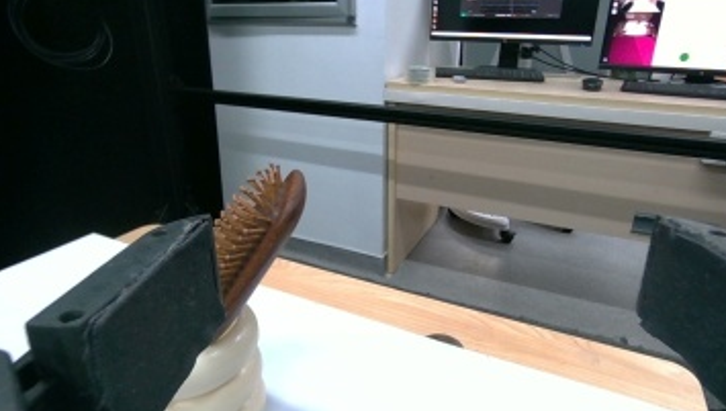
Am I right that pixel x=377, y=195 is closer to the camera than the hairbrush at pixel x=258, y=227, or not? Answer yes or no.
No
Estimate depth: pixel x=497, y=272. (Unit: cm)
175.1
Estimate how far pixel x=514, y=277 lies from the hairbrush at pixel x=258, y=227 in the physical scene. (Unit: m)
1.609
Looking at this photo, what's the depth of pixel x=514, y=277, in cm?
171.8
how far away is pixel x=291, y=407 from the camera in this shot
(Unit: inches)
15.0
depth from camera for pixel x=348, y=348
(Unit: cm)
45.0
